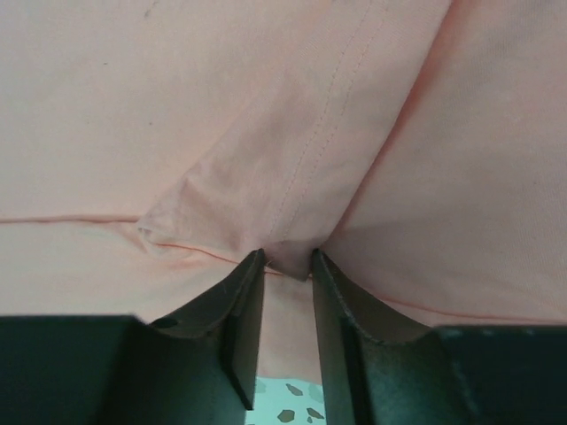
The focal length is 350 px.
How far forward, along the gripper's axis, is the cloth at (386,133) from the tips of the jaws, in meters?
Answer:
0.016 m ahead.
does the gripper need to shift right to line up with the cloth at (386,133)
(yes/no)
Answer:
Yes
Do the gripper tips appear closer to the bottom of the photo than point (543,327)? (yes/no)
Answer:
No.
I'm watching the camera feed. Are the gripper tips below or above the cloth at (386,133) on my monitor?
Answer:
In the image, the gripper tips are below the cloth at (386,133).
